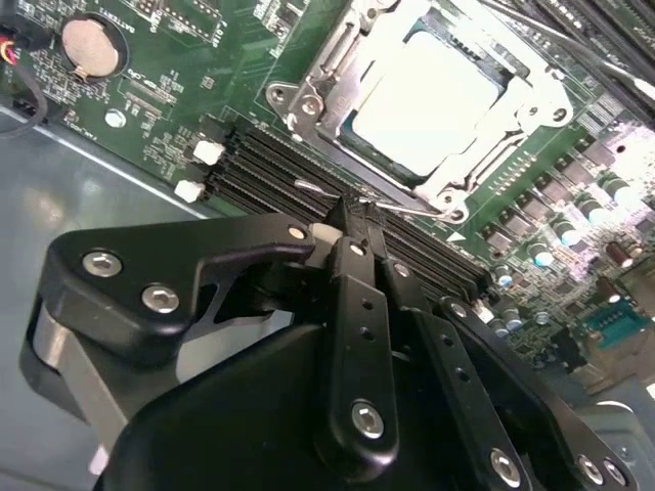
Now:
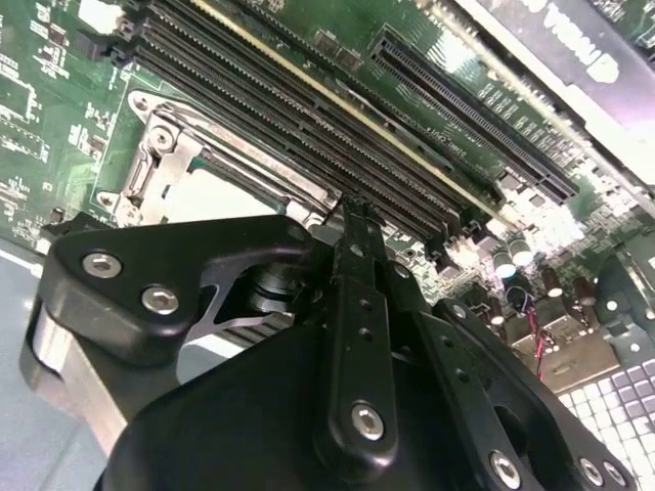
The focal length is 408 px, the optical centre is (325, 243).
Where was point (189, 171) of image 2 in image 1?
[405, 40]
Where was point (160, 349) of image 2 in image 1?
on the gripper
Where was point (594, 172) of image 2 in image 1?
out of view
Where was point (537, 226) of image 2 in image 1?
out of view
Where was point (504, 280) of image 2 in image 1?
out of view
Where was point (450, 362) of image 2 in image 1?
on the gripper
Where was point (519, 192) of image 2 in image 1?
out of view
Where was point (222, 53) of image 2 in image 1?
out of view
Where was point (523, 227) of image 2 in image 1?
out of view
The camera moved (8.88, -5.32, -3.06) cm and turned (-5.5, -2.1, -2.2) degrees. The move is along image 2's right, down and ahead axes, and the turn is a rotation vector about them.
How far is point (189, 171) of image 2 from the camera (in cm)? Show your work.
Same point in image 1: (405, 40)
Lens distortion: small
Without the rotation = (405, 40) rotated by (5.5, 2.1, 2.2) degrees = (435, -10)
Parallax in x = 435 - 189 = 246 px
Pixels from centre = 435 - 325 = 110 px
Depth = (focal length * move right - pixels from centre * move ahead) / parallax = (408 * 8.88 - 110 * (-3.06)) / 246 = (3623.04 - (-336.6)) / 246 = 3959.64 / 246 = 16.1 cm
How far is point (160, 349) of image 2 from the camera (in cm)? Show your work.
Same point in image 1: it moves with the camera, so can't triangulate
Depth by eye ≈ 6.8 cm
